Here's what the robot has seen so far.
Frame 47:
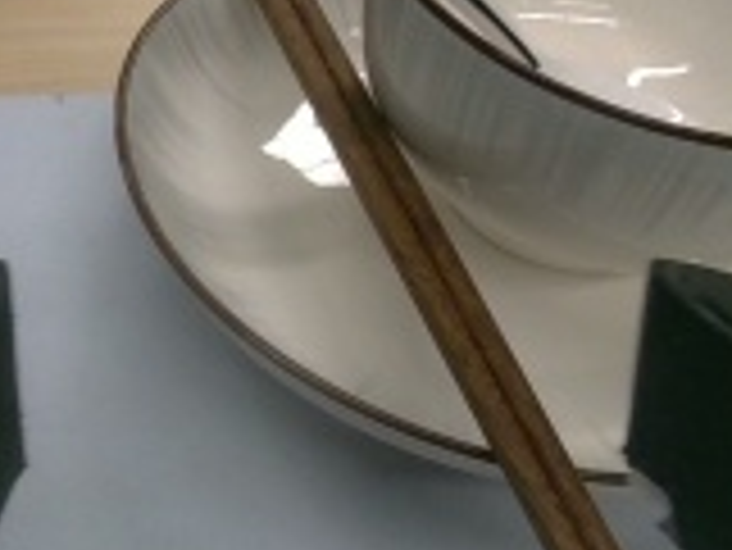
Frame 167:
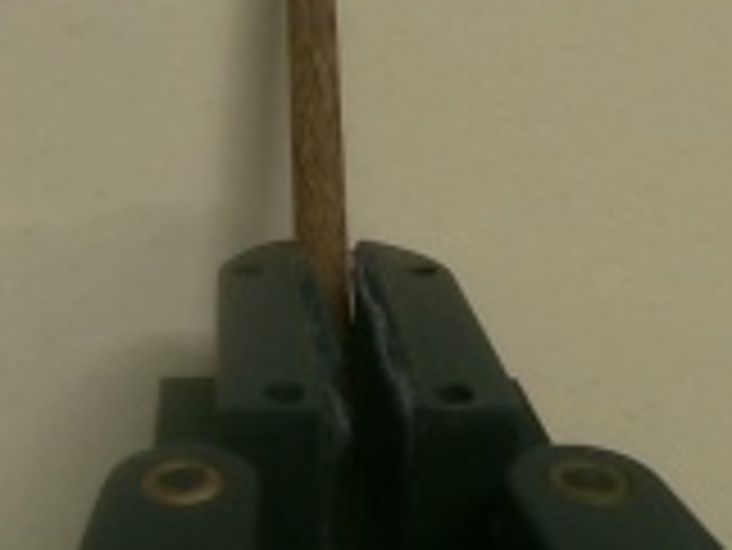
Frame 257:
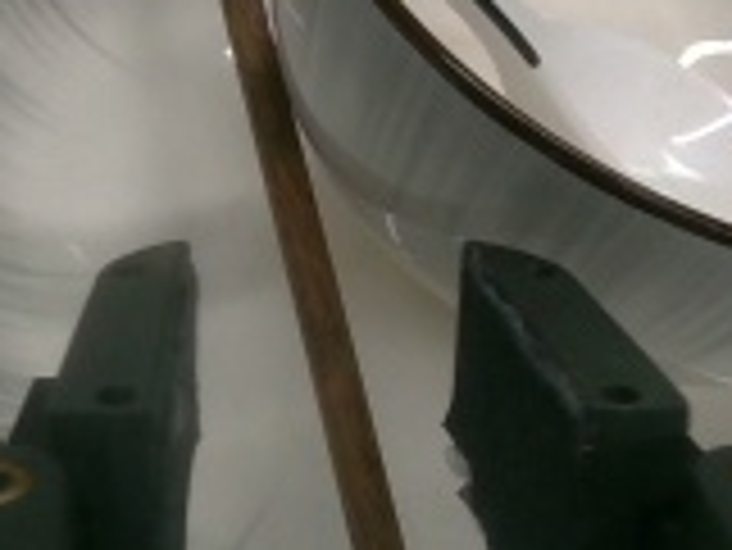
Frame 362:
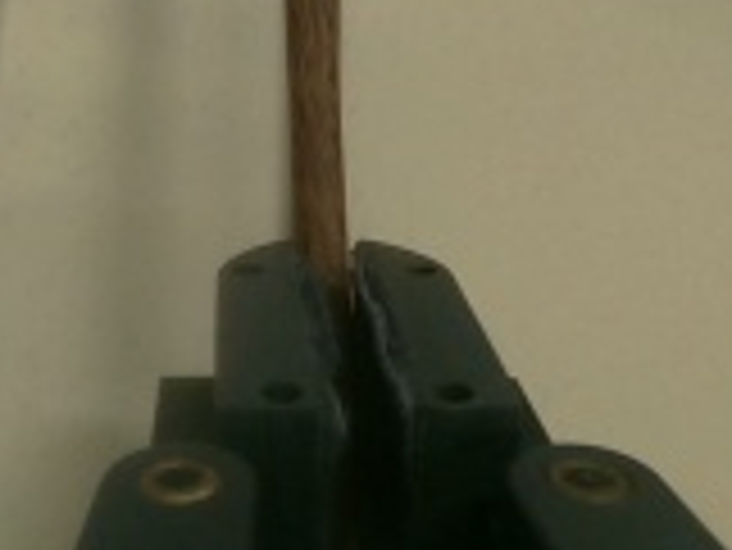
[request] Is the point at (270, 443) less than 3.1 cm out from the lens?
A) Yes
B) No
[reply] B
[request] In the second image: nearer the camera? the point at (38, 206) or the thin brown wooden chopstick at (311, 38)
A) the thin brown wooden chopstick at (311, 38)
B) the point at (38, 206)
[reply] B
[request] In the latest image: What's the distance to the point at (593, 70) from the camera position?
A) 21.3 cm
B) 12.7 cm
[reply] A
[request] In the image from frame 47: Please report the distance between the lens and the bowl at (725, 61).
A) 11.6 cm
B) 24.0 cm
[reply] B
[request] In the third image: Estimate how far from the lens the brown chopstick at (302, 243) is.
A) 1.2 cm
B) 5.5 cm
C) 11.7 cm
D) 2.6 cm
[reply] C
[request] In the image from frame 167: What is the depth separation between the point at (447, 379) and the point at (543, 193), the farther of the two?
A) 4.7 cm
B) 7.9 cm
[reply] B
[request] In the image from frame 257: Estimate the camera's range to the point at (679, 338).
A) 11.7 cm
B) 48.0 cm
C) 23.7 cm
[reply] A
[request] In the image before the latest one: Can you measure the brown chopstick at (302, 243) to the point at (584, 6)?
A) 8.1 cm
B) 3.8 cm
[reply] A
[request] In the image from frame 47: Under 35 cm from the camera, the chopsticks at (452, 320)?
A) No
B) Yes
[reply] B
